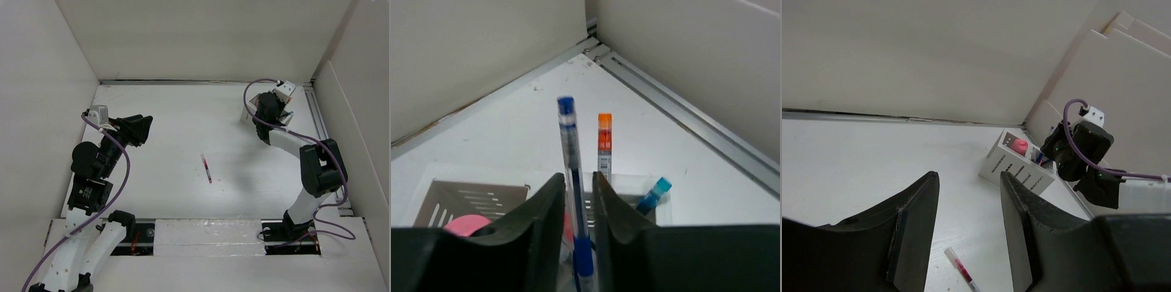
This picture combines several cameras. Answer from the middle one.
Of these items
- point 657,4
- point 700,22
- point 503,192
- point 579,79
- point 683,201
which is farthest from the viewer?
point 579,79

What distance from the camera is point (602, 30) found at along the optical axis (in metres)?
0.533

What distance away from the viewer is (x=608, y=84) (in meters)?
0.447

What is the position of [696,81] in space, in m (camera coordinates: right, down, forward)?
(0.170, -0.099, 0.424)

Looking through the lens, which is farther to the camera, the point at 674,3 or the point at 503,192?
the point at 674,3

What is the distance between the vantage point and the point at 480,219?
169 mm

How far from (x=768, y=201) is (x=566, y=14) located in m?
0.410

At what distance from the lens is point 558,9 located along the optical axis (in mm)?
461

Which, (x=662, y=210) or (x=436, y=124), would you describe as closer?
(x=662, y=210)

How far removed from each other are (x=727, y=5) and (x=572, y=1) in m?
0.249

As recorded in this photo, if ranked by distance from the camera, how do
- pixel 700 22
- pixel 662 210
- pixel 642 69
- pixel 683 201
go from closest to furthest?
pixel 662 210 < pixel 683 201 < pixel 700 22 < pixel 642 69

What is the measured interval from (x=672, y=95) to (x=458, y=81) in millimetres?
334

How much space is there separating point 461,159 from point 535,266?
13.76 inches

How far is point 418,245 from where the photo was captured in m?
0.033

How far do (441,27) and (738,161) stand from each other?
0.428m

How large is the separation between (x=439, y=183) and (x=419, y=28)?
0.779ft

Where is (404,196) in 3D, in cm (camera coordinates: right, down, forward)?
(-22.4, 6.3, 34.9)

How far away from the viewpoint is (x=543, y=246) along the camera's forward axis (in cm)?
7.4

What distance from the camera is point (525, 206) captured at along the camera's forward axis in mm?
98

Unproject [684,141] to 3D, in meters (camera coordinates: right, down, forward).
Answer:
(0.134, -0.006, 0.383)

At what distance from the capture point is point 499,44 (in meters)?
0.429

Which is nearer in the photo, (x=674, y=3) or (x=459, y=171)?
(x=459, y=171)

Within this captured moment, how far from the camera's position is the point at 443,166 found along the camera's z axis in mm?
219
